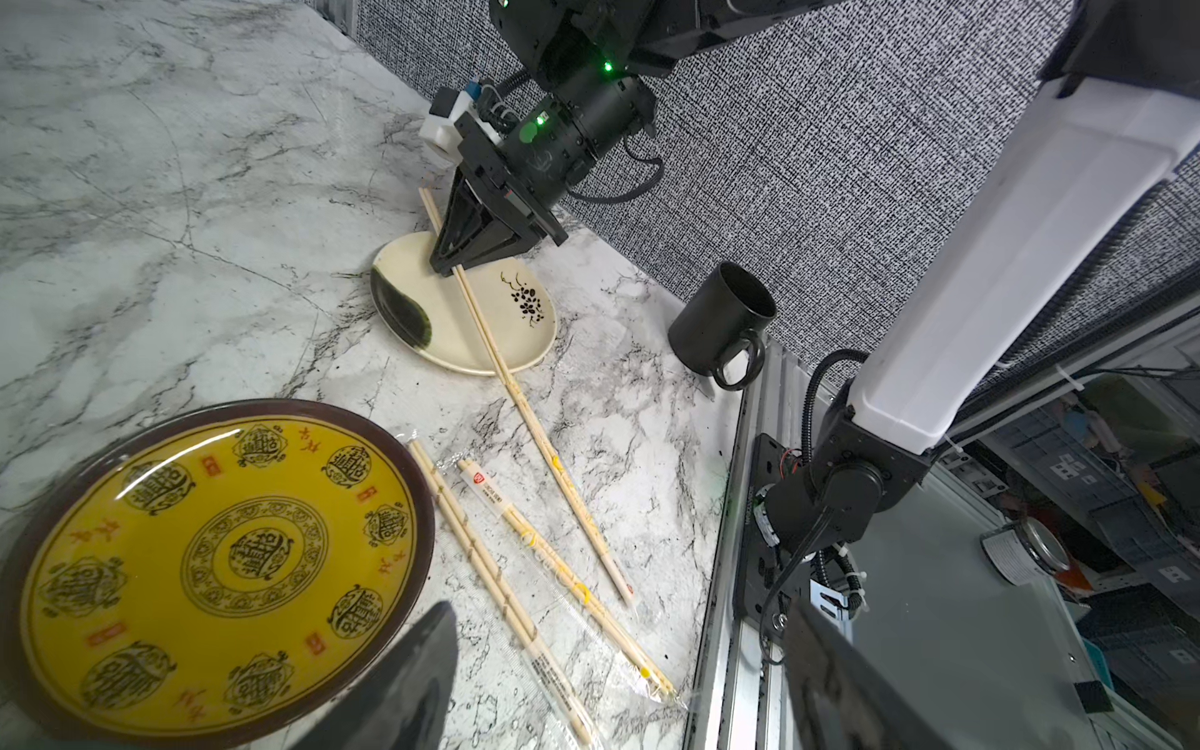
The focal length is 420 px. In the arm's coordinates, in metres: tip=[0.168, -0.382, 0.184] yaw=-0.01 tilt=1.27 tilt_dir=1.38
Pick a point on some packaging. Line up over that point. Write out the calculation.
Packaging: pixel (587, 600)
Going straight down, the gripper lands at: (446, 716)
Gap right in the image ≈ 0.071 m
Gap up in the image ≈ 0.059 m
Image right, in the arm's axes = (cos(yaw), sin(yaw)) = (cos(-0.01), sin(-0.01)) = (1.000, -0.010)
Image up, in the arm's axes = (-sin(yaw), cos(yaw)) = (0.010, 1.000)
Move = gap right × image right + gap up × image up = 0.071 × (1.000, -0.010) + 0.059 × (0.010, 1.000) = (0.072, 0.058) m
Target = tip + move = (0.168, -0.382) + (0.072, 0.058) = (0.240, -0.324) m
Length of the move = √(0.072² + 0.058²) = 0.092 m
Lined up to begin with (within 0.02 m)? 0.092 ≥ 0.02, so no
